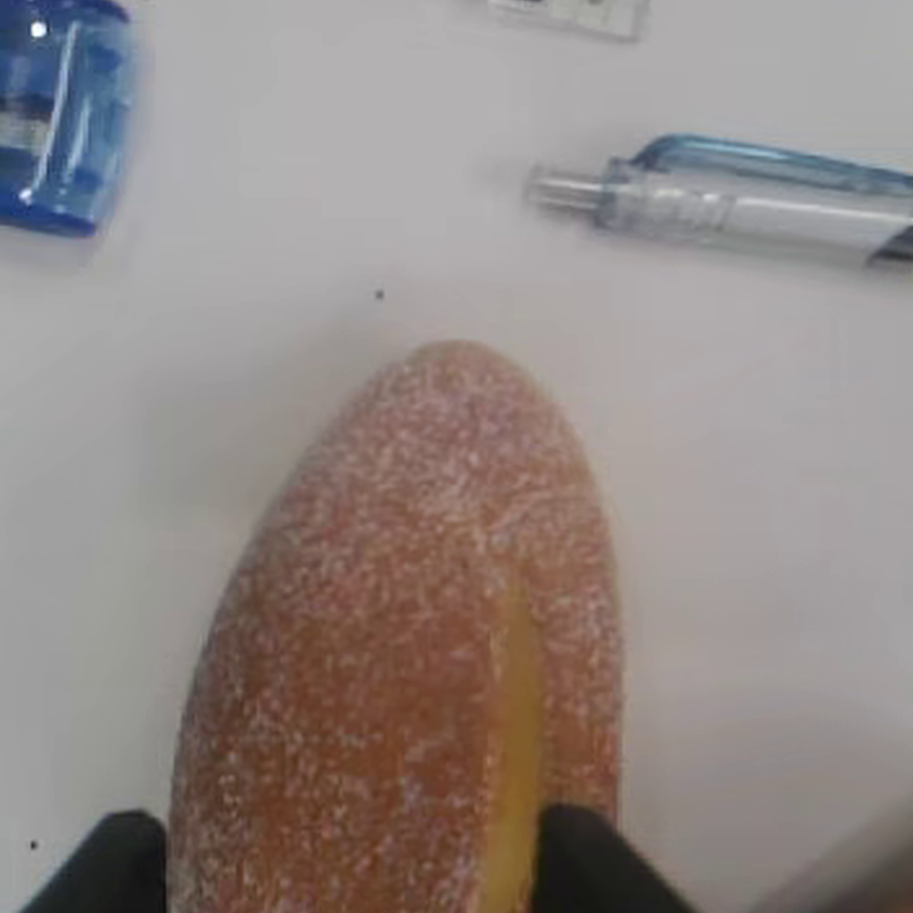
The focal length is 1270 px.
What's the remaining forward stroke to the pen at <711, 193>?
In the gripper's forward direction, the gap from the tips to the pen at <711, 193> measures 4.0 inches.
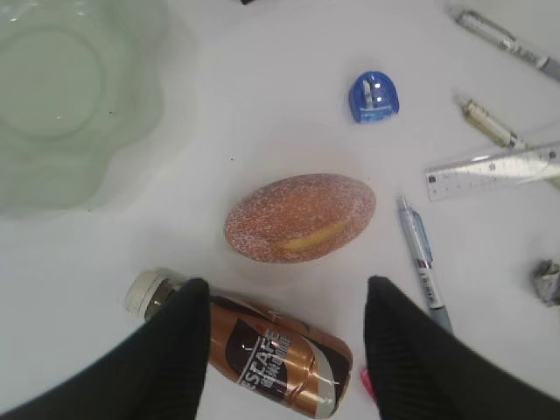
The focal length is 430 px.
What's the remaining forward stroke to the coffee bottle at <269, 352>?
In the gripper's forward direction, the gap from the tips to the coffee bottle at <269, 352> measures 5.2 inches.
